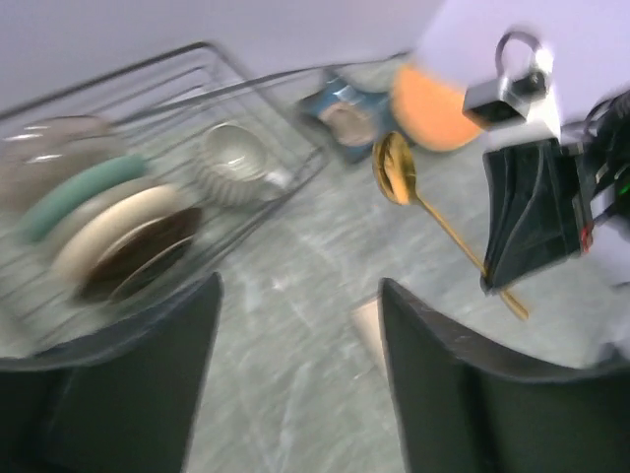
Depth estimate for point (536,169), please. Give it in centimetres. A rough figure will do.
~30 cm

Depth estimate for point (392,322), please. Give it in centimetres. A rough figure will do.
~13 cm

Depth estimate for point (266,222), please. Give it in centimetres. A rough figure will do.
~57 cm

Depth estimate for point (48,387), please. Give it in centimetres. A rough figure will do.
~5 cm

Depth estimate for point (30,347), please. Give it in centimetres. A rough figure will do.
~40 cm

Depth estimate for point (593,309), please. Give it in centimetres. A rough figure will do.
~74 cm

